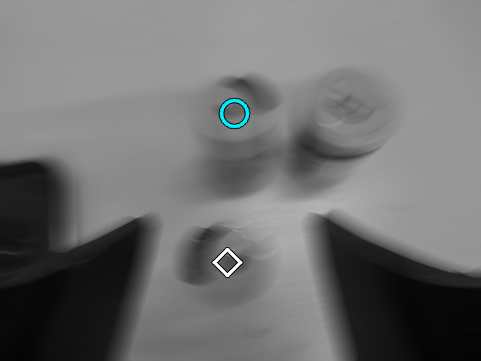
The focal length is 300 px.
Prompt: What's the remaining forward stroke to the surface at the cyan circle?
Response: Approximately 7.0 cm.

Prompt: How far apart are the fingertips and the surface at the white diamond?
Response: About 2.6 cm straight-line.

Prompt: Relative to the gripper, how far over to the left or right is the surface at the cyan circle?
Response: Best guess: 0.1 cm to the right.

